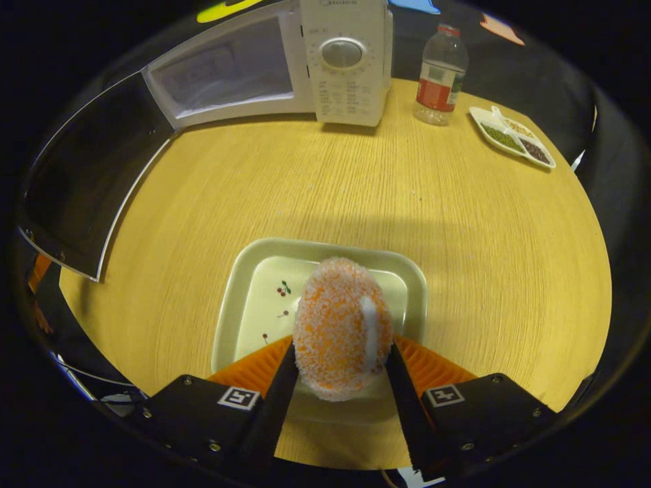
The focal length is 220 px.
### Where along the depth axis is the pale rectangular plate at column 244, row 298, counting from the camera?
0.163 metres.

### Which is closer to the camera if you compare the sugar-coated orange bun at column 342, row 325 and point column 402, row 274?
The sugar-coated orange bun at column 342, row 325.

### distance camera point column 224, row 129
0.298 metres.

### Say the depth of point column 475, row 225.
0.177 metres.

